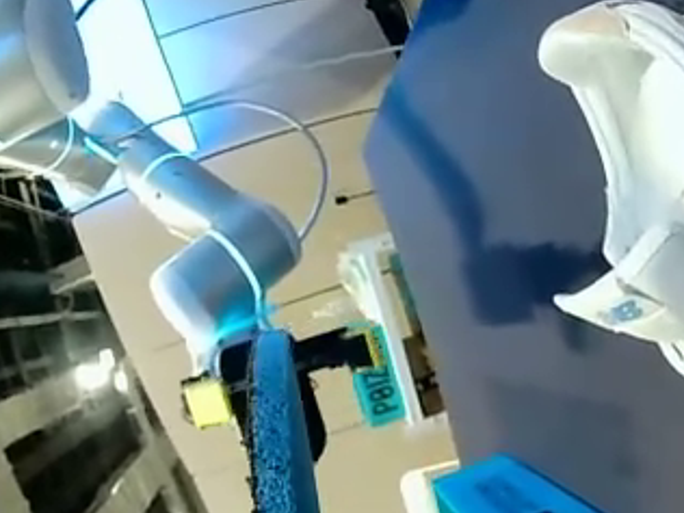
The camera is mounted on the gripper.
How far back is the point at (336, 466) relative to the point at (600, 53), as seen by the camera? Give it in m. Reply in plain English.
Estimated 2.12 meters.
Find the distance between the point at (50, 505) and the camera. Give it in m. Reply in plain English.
It's 3.85 meters away.
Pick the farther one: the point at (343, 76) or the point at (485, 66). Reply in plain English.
The point at (343, 76) is deeper.
